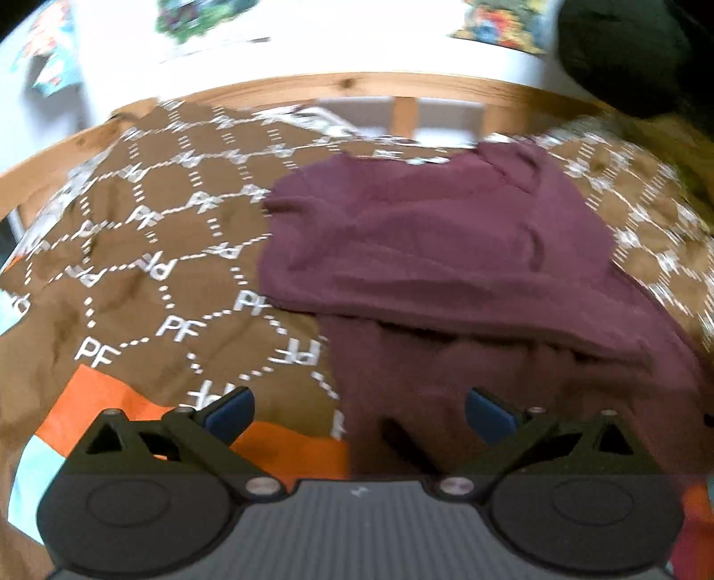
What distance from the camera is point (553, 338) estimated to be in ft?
0.702

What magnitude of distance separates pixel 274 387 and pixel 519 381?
166mm

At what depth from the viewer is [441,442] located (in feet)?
0.566

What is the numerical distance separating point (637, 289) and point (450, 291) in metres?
0.217

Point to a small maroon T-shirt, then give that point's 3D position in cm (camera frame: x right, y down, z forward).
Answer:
[438, 241], at (8.4, -7.2, 34.1)

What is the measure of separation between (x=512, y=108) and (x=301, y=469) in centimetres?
70.4

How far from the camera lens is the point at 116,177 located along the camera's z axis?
27.5 cm

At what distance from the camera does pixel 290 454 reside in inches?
7.10

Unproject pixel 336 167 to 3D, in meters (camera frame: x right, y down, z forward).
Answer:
(-0.032, -0.191, 0.418)

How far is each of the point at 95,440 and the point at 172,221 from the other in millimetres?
287

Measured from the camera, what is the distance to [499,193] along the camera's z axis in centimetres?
38.6

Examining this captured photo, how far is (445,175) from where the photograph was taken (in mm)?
408

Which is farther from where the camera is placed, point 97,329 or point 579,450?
point 97,329

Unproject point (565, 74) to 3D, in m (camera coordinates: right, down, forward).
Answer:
(0.481, -0.550, 0.510)

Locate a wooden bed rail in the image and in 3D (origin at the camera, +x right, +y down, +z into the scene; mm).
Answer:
(358, 86), at (-3, -405, 504)

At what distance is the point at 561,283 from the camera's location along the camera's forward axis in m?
0.259

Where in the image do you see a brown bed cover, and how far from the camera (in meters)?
[147, 249], 0.257 meters

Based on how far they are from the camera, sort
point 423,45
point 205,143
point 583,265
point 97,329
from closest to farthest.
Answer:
point 97,329
point 583,265
point 205,143
point 423,45

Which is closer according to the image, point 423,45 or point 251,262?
point 251,262

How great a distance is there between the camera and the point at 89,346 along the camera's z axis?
177mm
